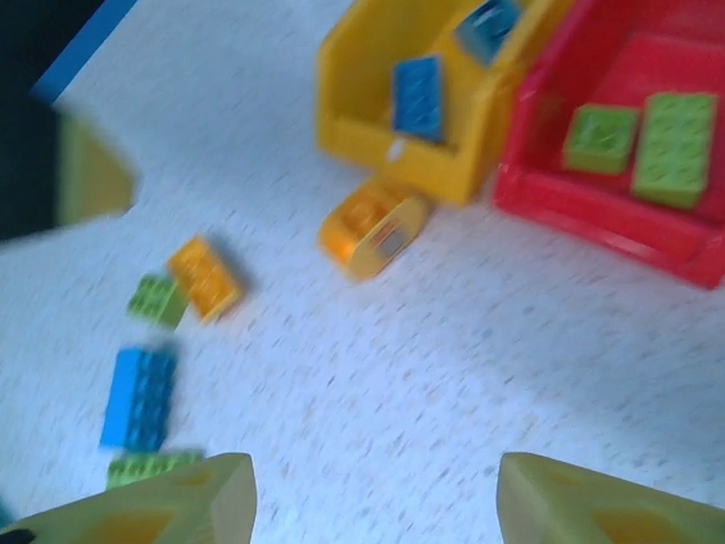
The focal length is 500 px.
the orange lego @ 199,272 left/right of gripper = left
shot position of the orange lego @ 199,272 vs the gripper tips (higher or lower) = higher
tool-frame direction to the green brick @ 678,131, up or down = up
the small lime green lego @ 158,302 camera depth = 13.7 inches
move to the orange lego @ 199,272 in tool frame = left 4.7 inches, down 2.7 inches and forward 9.7 inches
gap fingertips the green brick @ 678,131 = 10.9 inches
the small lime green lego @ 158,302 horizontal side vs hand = left
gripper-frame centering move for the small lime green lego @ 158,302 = left 5.8 inches and down 3.5 inches
